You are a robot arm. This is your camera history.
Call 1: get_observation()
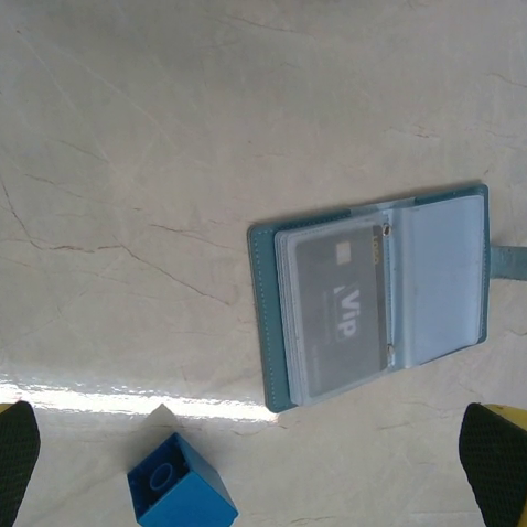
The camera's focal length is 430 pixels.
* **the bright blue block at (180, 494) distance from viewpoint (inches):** 7
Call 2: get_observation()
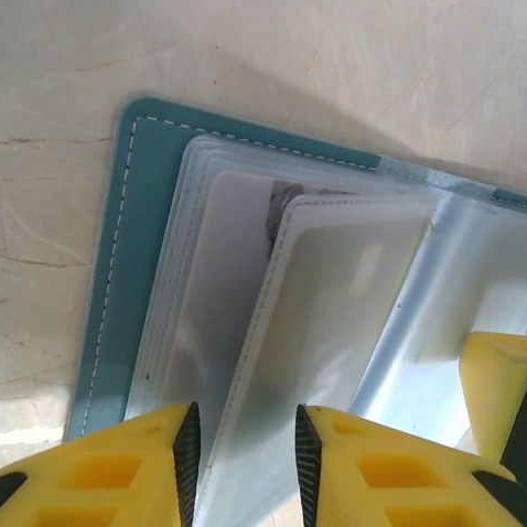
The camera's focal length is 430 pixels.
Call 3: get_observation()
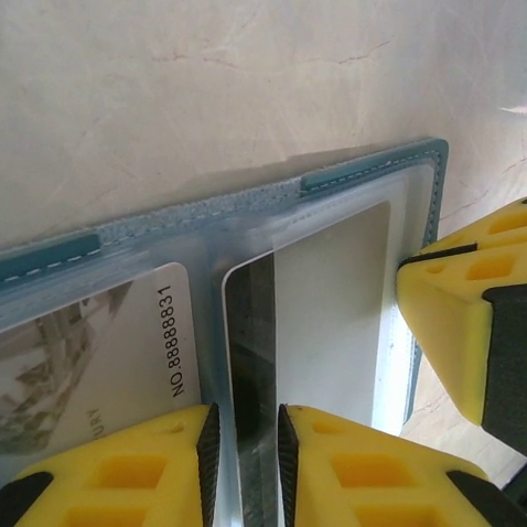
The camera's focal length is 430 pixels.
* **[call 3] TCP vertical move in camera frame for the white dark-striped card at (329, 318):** up
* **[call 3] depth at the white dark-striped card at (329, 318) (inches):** 4
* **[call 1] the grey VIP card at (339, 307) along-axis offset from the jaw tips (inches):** 5
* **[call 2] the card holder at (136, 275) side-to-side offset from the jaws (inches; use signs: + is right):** -1
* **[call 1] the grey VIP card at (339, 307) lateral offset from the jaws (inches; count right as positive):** +2
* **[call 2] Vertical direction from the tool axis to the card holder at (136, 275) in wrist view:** up
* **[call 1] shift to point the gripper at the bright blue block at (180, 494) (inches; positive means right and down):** -1, +4
